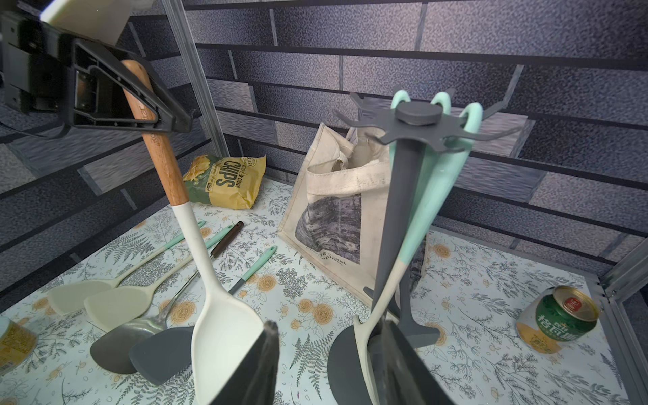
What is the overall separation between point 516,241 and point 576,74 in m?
0.362

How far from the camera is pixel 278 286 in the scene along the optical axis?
51.6 centimetres

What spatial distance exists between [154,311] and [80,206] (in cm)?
36.3

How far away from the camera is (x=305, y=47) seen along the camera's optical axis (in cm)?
56.0

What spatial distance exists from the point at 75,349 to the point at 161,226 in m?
0.311

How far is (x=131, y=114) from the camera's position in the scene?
214 mm

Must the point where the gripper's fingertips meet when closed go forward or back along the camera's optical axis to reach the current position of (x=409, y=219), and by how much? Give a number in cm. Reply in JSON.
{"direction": "forward", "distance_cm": 8.7}

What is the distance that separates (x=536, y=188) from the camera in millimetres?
506

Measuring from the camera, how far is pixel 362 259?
1.439ft

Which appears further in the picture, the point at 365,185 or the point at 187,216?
the point at 365,185

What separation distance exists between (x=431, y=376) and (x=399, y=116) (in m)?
0.125

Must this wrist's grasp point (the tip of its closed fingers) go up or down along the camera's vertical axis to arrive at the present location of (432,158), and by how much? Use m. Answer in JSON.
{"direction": "up", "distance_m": 0.080}

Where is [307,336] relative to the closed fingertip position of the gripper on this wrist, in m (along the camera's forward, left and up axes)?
(0.337, 0.038, -0.185)

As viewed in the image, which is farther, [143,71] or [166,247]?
[166,247]

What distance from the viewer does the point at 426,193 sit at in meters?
0.166

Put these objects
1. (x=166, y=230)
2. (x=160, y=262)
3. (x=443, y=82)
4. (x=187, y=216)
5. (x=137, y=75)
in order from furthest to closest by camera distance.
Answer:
(x=166, y=230) → (x=160, y=262) → (x=443, y=82) → (x=187, y=216) → (x=137, y=75)

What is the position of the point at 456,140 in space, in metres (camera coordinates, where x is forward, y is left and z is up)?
(0.139, -0.079, 0.036)

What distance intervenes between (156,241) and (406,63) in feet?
2.487

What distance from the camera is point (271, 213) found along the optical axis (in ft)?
2.300

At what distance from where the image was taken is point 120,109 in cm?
21.0

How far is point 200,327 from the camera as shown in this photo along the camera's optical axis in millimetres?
271

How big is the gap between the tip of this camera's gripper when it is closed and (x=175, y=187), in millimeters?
222

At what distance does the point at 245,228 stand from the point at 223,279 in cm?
16.0

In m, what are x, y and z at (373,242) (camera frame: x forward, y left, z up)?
(0.413, -0.084, -0.065)

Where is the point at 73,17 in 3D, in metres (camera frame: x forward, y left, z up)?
(0.170, 0.191, 0.131)

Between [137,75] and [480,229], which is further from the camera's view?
[480,229]

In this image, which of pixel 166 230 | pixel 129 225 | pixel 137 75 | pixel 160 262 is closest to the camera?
pixel 137 75
